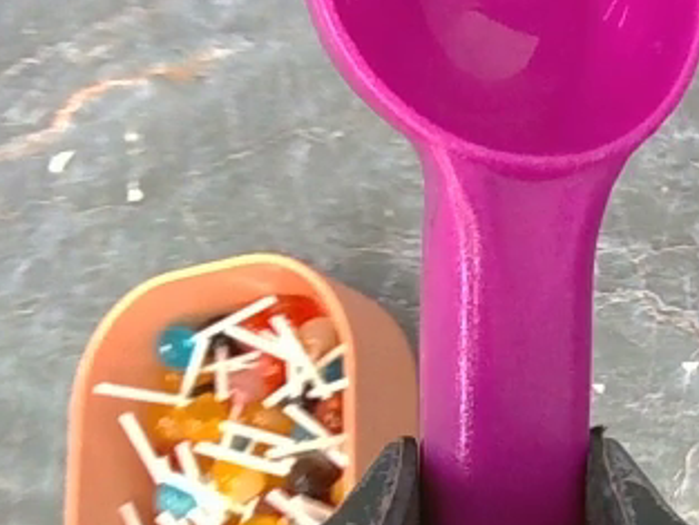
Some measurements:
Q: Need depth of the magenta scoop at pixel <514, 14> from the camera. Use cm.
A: ~14.6 centimetres
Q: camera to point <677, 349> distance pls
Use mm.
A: ~247 millimetres
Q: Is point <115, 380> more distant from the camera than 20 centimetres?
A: yep
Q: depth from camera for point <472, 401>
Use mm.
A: ~126 millimetres
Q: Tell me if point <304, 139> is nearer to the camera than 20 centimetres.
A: nope
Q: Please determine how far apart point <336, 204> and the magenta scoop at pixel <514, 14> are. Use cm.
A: ~18.5 centimetres
